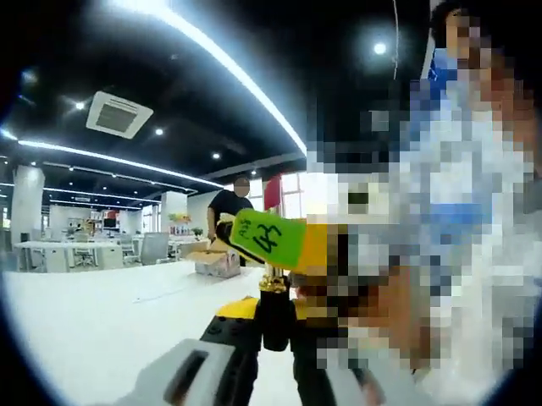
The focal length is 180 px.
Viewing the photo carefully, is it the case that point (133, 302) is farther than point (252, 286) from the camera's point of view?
No

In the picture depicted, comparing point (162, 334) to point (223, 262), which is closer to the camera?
point (162, 334)

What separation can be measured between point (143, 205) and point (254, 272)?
253.03 inches

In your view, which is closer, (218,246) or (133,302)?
(133,302)

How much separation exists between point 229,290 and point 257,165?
4397 millimetres

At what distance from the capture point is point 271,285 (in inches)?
3.77

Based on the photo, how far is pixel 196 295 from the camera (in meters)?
0.554

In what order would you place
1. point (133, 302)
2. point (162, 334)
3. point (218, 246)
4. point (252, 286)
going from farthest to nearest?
point (218, 246) → point (252, 286) → point (133, 302) → point (162, 334)

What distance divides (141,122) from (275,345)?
2909 mm

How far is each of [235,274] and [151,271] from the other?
522 mm

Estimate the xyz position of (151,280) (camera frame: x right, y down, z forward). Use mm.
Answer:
(-596, 324, 662)

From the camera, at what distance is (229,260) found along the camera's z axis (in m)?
0.819

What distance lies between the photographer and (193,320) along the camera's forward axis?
370mm

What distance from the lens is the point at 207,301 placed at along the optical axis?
1.658ft

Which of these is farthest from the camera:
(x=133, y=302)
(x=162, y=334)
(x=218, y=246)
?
(x=218, y=246)

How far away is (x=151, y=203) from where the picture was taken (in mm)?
5317

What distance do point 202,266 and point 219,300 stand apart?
401 millimetres

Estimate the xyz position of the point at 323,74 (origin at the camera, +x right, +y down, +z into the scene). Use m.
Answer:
(0.646, -1.869, 1.816)

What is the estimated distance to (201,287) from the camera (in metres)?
0.655

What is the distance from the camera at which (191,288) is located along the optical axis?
61.8 centimetres

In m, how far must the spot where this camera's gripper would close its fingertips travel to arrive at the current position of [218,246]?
0.899

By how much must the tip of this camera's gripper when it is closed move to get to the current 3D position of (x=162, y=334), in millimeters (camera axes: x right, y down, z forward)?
(-251, 222, 145)

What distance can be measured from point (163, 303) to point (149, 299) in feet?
0.213

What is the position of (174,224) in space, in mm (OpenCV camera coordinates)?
(-2704, 312, 4277)

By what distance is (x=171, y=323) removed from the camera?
0.329 meters
